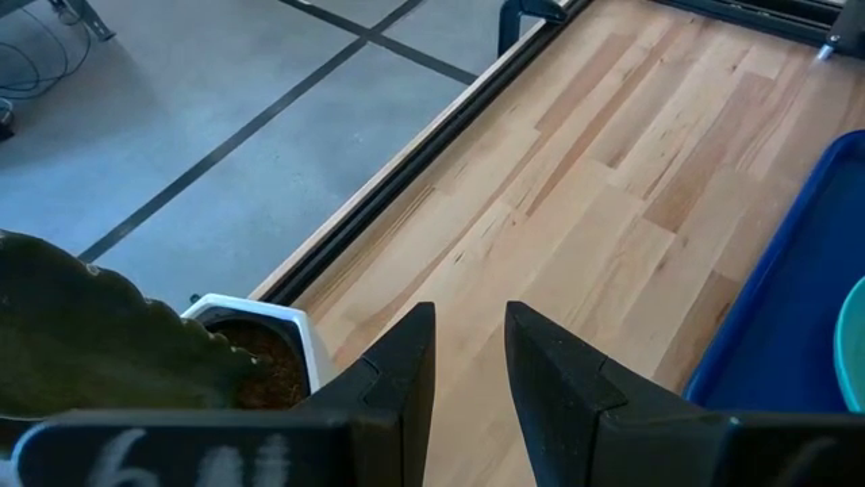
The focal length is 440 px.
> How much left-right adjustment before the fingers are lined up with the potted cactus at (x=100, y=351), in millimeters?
139 to the left
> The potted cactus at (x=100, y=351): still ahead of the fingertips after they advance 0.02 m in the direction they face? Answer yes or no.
yes
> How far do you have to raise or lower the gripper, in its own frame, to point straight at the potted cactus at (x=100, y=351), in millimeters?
39 down
